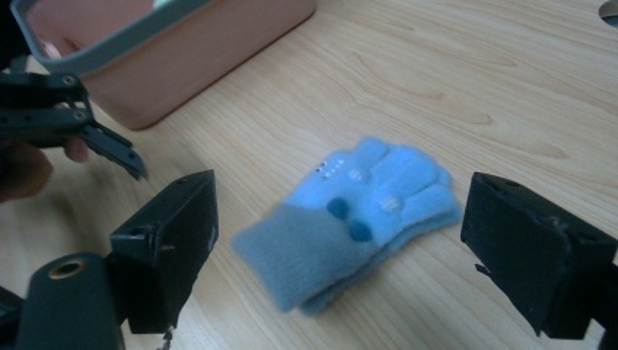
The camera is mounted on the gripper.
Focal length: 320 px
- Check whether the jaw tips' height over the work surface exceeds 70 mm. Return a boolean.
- True
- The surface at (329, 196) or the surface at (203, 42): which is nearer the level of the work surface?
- The surface at (329, 196)
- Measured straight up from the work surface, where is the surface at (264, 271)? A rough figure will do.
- 26 mm
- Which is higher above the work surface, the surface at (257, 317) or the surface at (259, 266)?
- The surface at (259, 266)
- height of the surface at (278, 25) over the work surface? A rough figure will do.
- 16 mm
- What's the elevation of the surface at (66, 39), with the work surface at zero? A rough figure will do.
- 39 mm
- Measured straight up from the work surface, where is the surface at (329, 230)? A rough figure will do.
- 19 mm
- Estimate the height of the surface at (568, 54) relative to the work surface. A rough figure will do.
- 0 mm
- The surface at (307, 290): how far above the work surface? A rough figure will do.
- 21 mm
